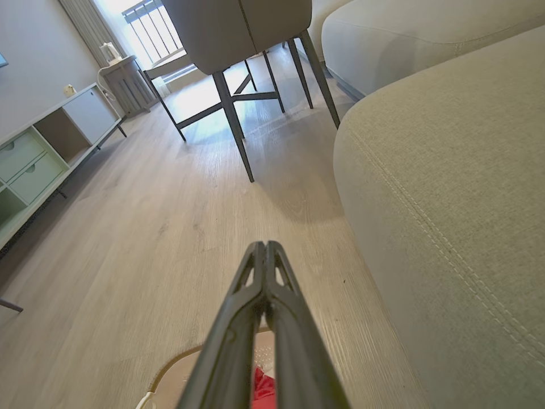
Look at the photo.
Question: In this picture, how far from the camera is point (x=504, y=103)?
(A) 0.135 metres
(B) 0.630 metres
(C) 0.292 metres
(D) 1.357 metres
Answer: C

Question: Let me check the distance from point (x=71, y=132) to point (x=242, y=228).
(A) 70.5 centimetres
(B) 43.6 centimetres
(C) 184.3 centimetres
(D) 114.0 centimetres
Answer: C

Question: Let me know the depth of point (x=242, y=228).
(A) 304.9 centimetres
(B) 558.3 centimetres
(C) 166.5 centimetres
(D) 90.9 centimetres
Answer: D

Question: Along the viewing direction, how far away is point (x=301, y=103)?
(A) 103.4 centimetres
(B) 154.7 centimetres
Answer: B

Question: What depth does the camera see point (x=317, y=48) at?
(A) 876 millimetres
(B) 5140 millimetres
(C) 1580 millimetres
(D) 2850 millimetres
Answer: C

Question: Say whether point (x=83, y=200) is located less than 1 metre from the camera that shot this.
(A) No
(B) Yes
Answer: A

